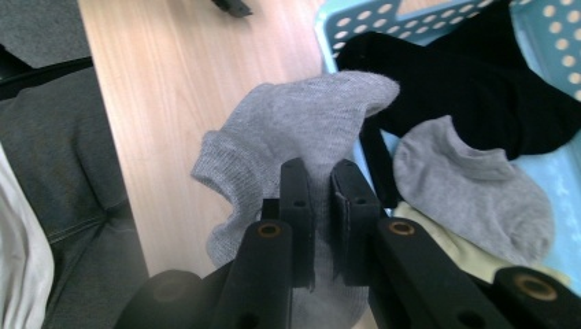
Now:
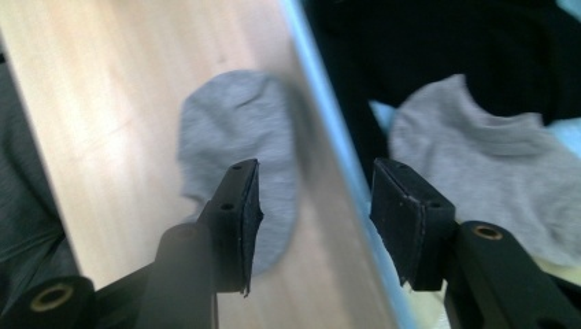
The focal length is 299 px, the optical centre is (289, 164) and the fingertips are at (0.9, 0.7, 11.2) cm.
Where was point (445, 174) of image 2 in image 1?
[434, 190]
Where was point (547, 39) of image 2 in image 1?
[515, 93]
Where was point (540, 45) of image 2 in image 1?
[510, 98]
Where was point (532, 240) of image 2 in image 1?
[497, 245]
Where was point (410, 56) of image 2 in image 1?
[413, 98]
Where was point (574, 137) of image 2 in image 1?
[532, 170]
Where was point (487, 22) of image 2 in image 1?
[472, 77]
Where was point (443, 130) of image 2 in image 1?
[434, 157]
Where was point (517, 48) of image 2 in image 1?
[493, 99]
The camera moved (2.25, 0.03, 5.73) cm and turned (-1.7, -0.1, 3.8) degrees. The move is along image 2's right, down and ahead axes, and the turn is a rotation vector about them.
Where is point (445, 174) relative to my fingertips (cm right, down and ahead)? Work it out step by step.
In image 1: (434, 190)
Lens distortion: small
Corrected for the turn = (434, 190) rotated by (1.7, 0.1, -3.8) degrees = (436, 171)
Shift in x = 436 - 445 = -9 px, too small to triangulate
Depth by eye ≈ 18.8 cm
Right of the camera = (x - centre x) * depth / focal length = (445 - 289) * 18.8 / 299 = 9.8 cm
Down from the camera = (y - centre y) * depth / focal length = (174 - 164) * 18.8 / 299 = 0.6 cm
From the fingertips = (right, down, depth) - fingertips = (9.8, 0.6, 18.8) - (0.9, 0.7, 11.2) = (8.9, -0.1, 7.6) cm
If I closed now, would that point be between the fingertips? no
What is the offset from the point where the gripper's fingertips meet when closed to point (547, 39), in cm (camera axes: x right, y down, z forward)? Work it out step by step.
In image 1: (515, 93)
Lens distortion: small
Corrected for the turn = (515, 93) rotated by (1.7, 0.1, -3.8) degrees = (512, 68)
Shift in x = 512 - 547 = -35 px
Pixels from centre = 512 - 289 = 223 px
Depth = (focal length * move right - pixels from centre * move ahead) / shift = (299 * 2.25 - 223 * 5.73) / (-35) = (672.75 - 1277.79) / (-35) = -605.04 / (-35) = 17.3 cm
Right of the camera = (x - centre x) * depth / focal length = (547 - 289) * 17.3 / 299 = 14.9 cm
Down from the camera = (y - centre y) * depth / focal length = (39 - 164) * 17.3 / 299 = -7.2 cm
From the fingertips = (right, down, depth) - fingertips = (14.9, -7.2, 17.3) - (0.9, 0.7, 11.2) = (14.0, -7.9, 6.1) cm
If I closed now, would that point be between the fingertips? no
